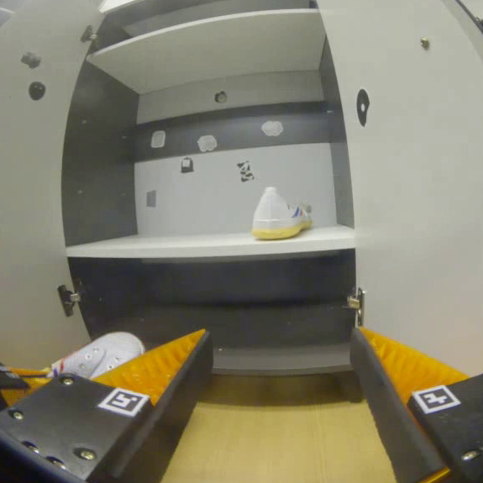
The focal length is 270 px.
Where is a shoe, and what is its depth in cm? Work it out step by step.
Location: (281, 219)
Endpoints: (256, 208), (301, 230)
Size in pixels = √((301 − 256)² + (230 − 208)²) = 50 px
Actual size ≈ 6.9 cm
Depth = focal length × actual size ÷ size in pixels = 270 × 6.9 ÷ 50 = 37.3 cm
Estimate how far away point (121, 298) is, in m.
0.51
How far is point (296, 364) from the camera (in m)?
0.35
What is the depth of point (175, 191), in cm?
61.6
